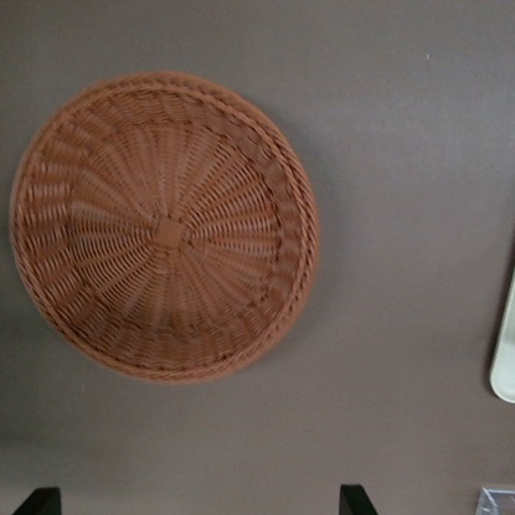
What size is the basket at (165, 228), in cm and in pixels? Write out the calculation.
Real size: about 28.9 cm
Edges: (62, 107), (268, 347)
Size in the image = sqrt((268 - 62)^2 + (347 - 107)^2) = 316 px
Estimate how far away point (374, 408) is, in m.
0.564
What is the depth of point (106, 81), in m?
0.415
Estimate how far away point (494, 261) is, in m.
0.514
